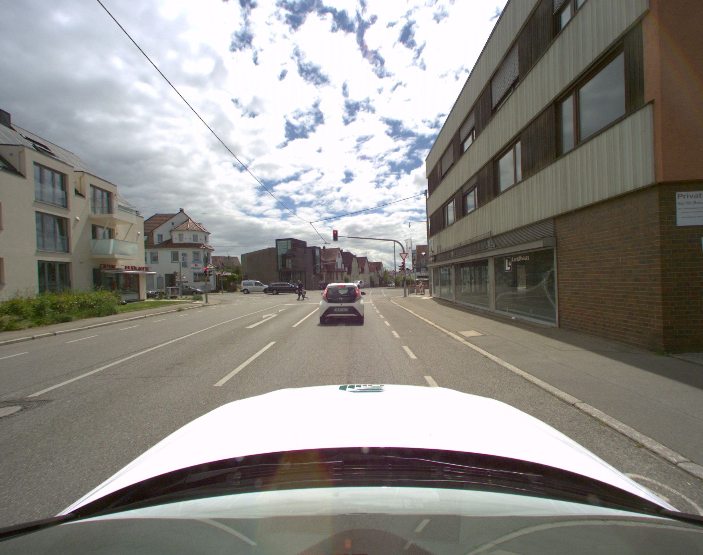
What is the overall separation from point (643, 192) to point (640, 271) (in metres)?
1.44

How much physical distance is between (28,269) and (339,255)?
2464 inches

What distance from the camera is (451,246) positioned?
15.7 metres

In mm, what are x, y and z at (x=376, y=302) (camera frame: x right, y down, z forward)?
(1772, 1778, 19546)

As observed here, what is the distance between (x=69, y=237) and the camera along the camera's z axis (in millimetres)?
18048

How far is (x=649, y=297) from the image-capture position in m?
4.96

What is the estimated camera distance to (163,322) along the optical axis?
40.9ft

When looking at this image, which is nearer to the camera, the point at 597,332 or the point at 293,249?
the point at 597,332

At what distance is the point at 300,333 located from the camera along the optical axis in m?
8.25

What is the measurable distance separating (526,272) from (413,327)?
1200 centimetres

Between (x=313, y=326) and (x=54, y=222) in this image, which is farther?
(x=54, y=222)

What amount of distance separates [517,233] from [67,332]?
53.5ft

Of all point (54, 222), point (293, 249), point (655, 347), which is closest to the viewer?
point (655, 347)

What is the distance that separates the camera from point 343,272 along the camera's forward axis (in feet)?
257

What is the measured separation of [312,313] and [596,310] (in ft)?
34.3

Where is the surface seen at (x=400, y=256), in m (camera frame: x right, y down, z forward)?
(4.56, -1.88, 25.46)

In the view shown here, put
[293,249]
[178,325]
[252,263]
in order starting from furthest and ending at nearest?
[252,263]
[293,249]
[178,325]

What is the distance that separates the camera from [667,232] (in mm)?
4809

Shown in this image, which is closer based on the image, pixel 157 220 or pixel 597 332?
pixel 597 332

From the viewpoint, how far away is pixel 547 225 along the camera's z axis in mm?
7663

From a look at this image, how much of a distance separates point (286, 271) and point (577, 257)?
50.1 m

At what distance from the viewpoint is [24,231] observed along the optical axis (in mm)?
15320

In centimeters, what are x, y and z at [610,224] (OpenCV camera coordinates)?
(548, -112, 574)
